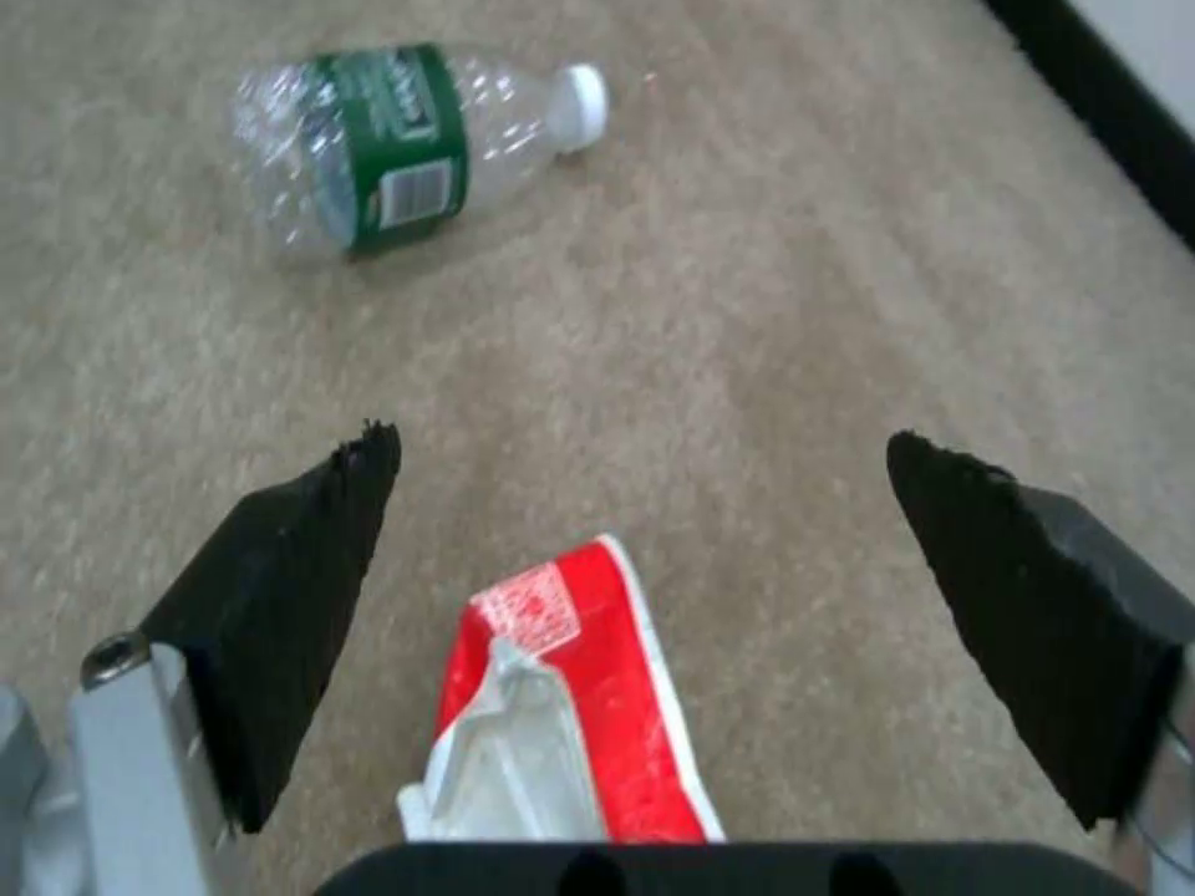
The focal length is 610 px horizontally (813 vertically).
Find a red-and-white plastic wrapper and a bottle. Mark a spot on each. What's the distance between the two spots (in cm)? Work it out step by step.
Red-and-white plastic wrapper: pixel (562, 738), depth ≈ 19.9 cm
Bottle: pixel (367, 144), depth ≈ 25.0 cm
Gap across the image ≈ 18.7 cm
Depth gap = 25.0 − 19.9 = 5.1 cm
Straight-line distance = √(gap across the image² + depth gap²) = √(18.7² + 5.1²) = 19.4 cm
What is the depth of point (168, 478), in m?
0.219
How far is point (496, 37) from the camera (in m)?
0.370
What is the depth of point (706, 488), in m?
0.295
